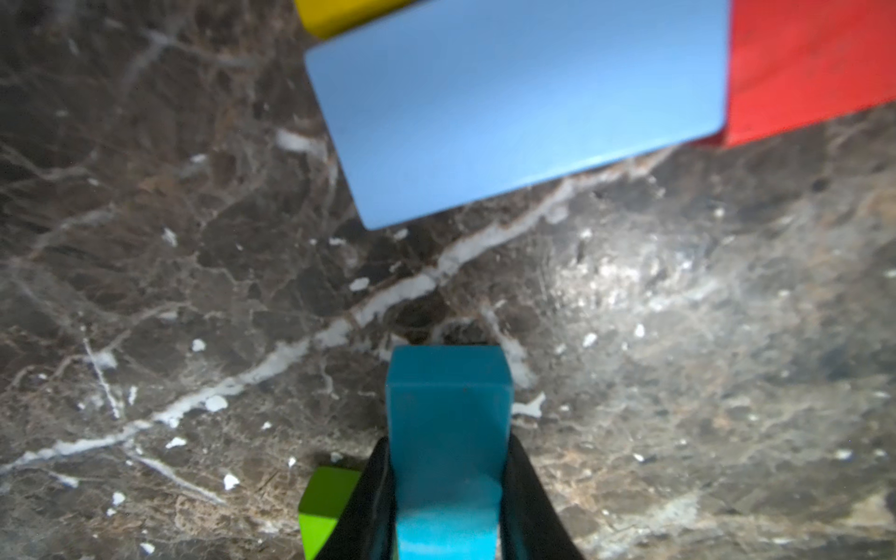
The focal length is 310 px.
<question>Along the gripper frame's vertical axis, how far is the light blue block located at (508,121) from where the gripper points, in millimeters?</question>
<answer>up 86</answer>
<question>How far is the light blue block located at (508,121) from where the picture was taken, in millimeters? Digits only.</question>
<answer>48</answer>
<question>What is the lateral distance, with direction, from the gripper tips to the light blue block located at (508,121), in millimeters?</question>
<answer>right 10</answer>
